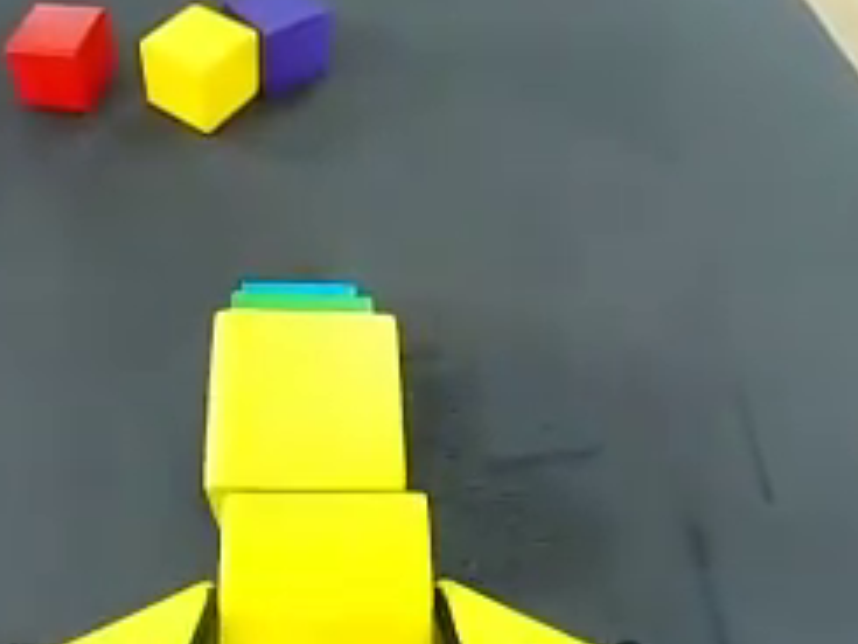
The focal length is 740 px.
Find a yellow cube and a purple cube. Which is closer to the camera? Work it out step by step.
Yellow cube: at (323, 575), depth ≈ 10.1 cm
Purple cube: at (278, 8), depth ≈ 25.3 cm
Compare the depths: 10.1 < 25.3
Closer: yellow cube
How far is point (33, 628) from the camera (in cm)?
16.9
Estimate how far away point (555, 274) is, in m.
0.24
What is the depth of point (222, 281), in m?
0.23
